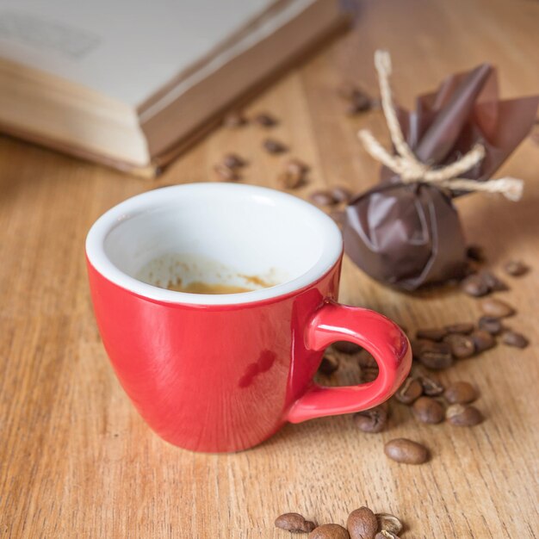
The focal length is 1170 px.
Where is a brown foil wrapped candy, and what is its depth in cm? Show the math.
Position in the image: (432, 176)
Opposite edges: (377, 278), (492, 68)
Apparent span = √((492 − 377)² + (278 − 68)²) = 239 px
Physical span ≈ 7.6 cm
Distance from the camera = focal length × physical span / apparent span = 1170 × 7.6 / 239 = 37.2 cm
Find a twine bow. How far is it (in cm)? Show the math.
Position in the image: (418, 166)
Opposite edges: (374, 65), (519, 199)
Apparent span = √((519 − 374)² + (199 − 65)²) = 197 px
Physical span ≈ 6.2 cm
Distance from the camera = focal length × physical span / apparent span = 1170 × 6.2 / 197 = 36.8 cm
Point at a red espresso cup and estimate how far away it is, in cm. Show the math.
Position in the image: (231, 333)
Opposite edges: (89, 235), (386, 398)
Apparent span = √((386 − 89)² + (398 − 235)²) = 339 px
Physical span ≈ 8.3 cm
Distance from the camera = focal length × physical span / apparent span = 1170 × 8.3 / 339 = 28.6 cm
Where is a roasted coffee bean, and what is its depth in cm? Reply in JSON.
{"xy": [329, 532], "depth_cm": 27.9}
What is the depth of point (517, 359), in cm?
34.0
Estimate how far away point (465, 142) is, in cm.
37.6
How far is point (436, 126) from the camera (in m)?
0.373
